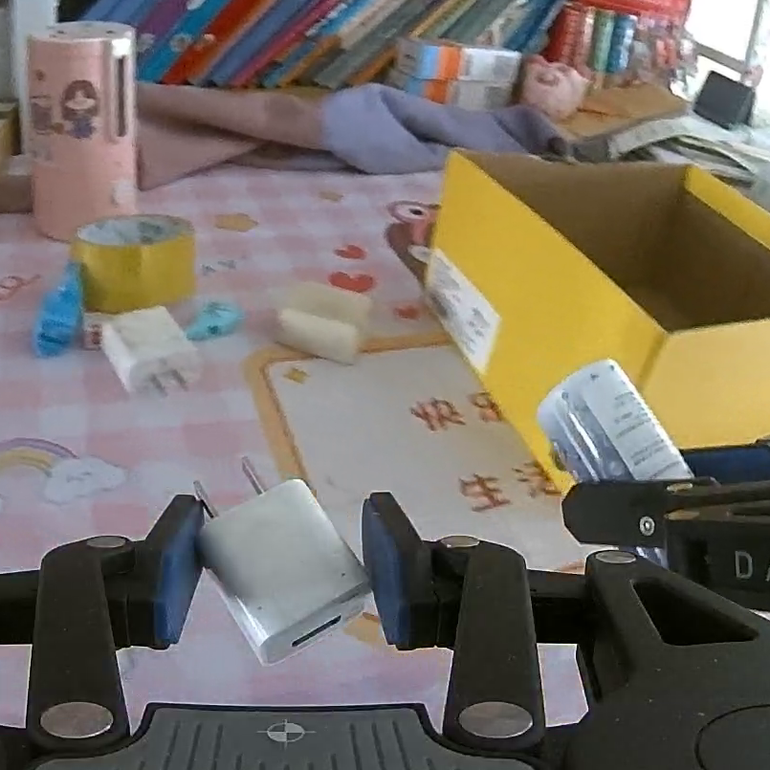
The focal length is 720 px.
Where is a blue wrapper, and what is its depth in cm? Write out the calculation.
Pixel: (57, 320)
Edge pixels: (58, 277), (58, 355)
Size in the image = 355 - 277 = 78 px
Real size ≈ 5.0 cm
Depth = focal length · real size / size in the image = 720 · 5.0 / 78 = 46.2 cm
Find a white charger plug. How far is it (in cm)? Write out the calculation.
Pixel: (284, 564)
Edge pixels: (219, 585), (329, 519)
Size in the image = √((329 - 219)² + (585 - 519)²) = 128 px
Real size ≈ 2.5 cm
Depth = focal length · real size / size in the image = 720 · 2.5 / 128 = 14.1 cm
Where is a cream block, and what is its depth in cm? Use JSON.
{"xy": [325, 322], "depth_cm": 44.7}
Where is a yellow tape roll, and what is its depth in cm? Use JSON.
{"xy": [134, 260], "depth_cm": 44.5}
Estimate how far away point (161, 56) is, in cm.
77.2
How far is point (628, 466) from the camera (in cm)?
19.5
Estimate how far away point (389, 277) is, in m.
0.554
